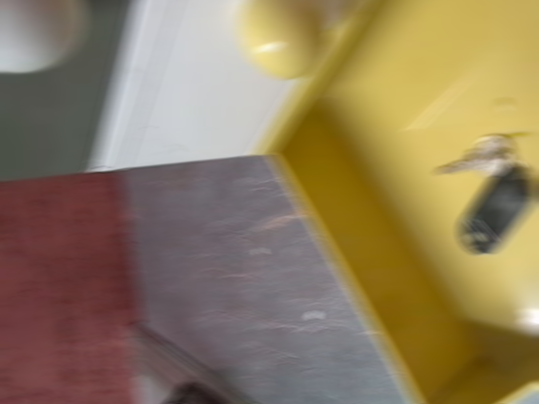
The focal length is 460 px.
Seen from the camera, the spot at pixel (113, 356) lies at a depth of 778 mm.
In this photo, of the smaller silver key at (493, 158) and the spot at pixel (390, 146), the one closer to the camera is the smaller silver key at (493, 158).
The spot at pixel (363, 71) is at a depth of 265 mm.
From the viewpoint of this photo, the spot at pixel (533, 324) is 199 mm away.
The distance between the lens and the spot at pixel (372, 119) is 265 mm.
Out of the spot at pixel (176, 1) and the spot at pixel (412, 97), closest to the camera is the spot at pixel (176, 1).
